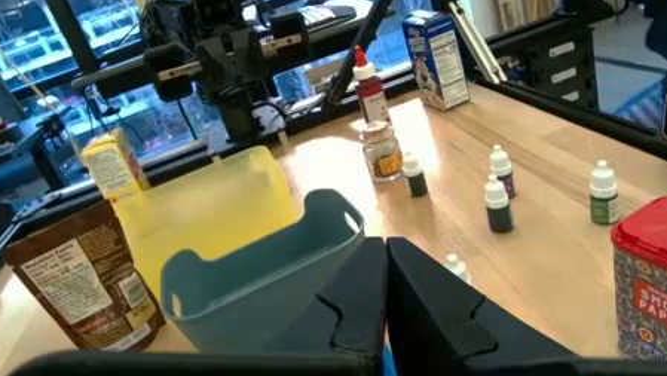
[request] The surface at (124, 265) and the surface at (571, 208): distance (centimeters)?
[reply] 36.4 cm
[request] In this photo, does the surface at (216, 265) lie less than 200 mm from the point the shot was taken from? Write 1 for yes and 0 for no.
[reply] 0
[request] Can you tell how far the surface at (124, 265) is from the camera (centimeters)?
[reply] 38.7 cm
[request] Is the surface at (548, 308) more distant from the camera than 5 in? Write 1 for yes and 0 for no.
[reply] 1
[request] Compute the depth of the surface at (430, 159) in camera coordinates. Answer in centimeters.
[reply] 54.3 cm
